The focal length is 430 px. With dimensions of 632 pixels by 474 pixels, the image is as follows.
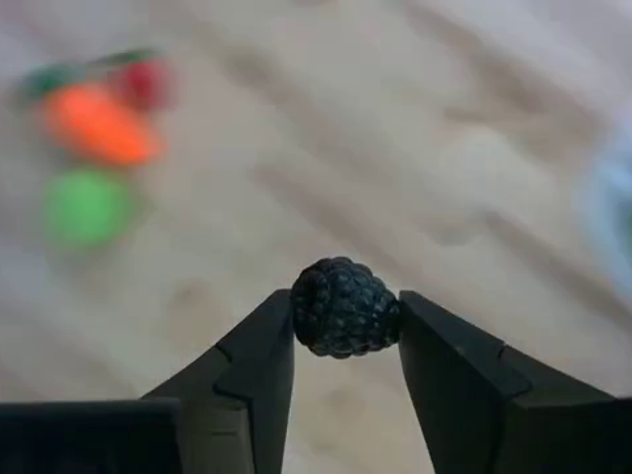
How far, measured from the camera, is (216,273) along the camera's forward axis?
1.059ft

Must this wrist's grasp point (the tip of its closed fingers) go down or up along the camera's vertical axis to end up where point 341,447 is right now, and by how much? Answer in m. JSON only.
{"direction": "down", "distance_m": 0.143}

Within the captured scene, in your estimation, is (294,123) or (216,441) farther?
(294,123)

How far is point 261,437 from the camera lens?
64mm

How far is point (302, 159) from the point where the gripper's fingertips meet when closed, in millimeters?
224

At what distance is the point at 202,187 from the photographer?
0.321 m

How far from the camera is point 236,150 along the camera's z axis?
0.319 metres

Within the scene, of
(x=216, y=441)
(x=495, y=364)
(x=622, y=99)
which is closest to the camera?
(x=216, y=441)

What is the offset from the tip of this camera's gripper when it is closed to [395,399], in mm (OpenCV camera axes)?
(50, 105, 216)

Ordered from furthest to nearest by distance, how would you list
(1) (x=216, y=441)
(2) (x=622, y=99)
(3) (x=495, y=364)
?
(2) (x=622, y=99)
(3) (x=495, y=364)
(1) (x=216, y=441)

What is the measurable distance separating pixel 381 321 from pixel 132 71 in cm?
30.2

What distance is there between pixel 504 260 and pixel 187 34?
29.1 cm

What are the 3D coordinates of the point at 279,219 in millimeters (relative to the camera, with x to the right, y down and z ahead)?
(-27, -13, 321)

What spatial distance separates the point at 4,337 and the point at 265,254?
0.212 m

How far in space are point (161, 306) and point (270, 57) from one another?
20.4 centimetres

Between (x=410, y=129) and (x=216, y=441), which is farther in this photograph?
(x=410, y=129)

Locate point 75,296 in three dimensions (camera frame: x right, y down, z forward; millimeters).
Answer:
(-184, 46, 325)

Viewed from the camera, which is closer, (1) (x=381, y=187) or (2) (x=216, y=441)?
(2) (x=216, y=441)

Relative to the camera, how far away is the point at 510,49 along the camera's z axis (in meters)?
0.314

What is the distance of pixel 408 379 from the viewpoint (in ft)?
0.318

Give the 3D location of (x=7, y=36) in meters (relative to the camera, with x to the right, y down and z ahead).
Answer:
(-0.232, -0.151, 0.318)

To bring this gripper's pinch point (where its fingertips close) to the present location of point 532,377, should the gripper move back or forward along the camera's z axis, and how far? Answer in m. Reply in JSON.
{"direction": "back", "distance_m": 0.046}

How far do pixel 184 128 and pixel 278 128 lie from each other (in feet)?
0.230

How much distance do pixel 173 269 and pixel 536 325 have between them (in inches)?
10.96

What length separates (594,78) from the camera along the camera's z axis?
314 millimetres

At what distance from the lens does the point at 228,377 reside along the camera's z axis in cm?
6.3

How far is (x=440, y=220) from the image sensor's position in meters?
0.320
